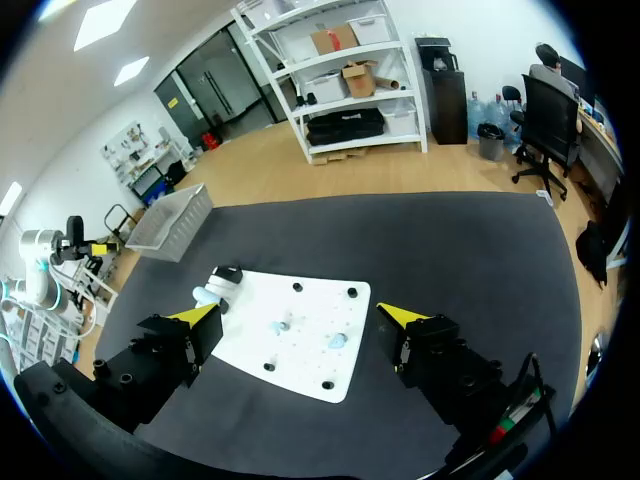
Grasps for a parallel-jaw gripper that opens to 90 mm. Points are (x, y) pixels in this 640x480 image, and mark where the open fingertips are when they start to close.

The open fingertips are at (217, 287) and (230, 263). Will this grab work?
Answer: Yes

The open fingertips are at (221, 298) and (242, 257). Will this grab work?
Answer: No

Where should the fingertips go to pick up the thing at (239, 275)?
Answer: [[214, 280], [251, 273]]

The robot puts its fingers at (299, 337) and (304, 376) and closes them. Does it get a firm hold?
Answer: No

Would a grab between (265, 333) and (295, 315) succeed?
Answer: Yes

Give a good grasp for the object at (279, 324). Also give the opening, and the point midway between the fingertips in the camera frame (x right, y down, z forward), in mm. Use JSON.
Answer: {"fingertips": [[276, 344], [282, 311]], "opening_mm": 49, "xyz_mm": [-37, 128, 267]}

